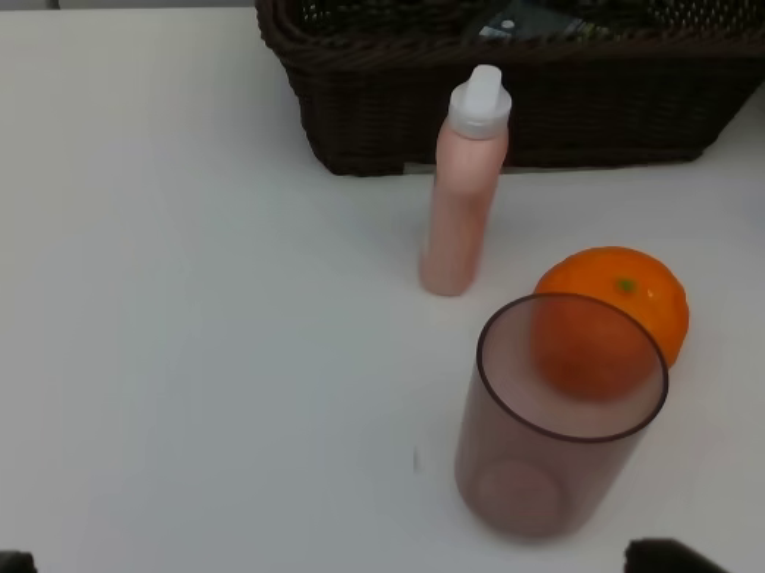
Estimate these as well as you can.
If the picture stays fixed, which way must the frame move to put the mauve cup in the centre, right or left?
Right
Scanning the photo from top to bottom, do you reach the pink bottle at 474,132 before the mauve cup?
Yes
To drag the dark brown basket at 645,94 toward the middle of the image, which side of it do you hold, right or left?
Left
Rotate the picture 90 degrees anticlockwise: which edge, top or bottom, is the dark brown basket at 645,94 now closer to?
Top
